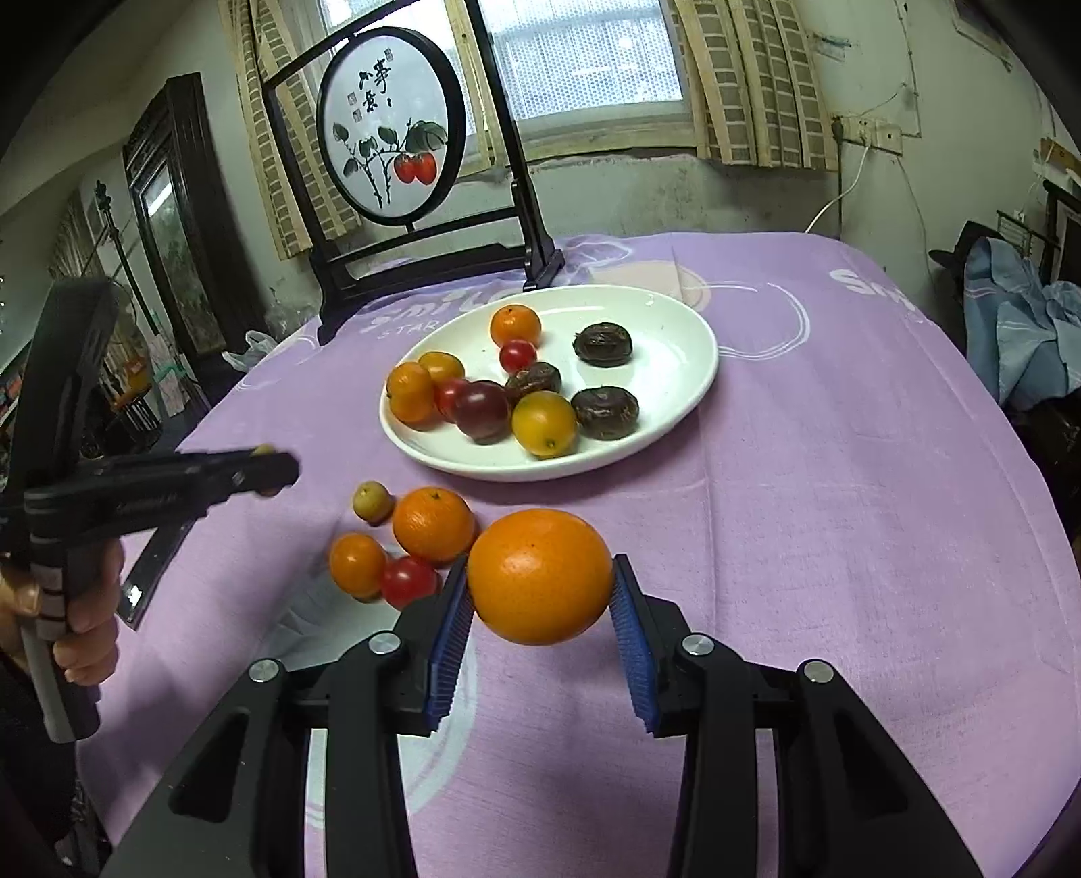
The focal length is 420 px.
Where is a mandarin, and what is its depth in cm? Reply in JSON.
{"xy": [433, 524], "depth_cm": 20.7}
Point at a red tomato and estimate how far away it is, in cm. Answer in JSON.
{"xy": [409, 581], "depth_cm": 19.2}
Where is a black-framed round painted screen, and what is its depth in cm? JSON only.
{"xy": [392, 129], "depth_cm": 37.3}
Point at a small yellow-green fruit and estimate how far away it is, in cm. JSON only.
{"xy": [372, 502], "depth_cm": 24.6}
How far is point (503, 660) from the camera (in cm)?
17.6
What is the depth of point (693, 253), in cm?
44.8
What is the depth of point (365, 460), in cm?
30.8
